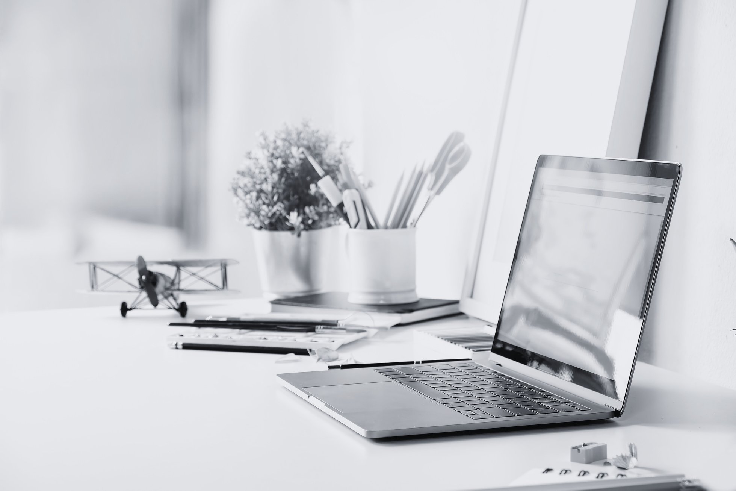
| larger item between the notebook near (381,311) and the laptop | laptop |
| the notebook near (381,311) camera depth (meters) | 1.3 |
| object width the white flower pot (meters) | 0.1 |
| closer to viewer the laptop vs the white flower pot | laptop |
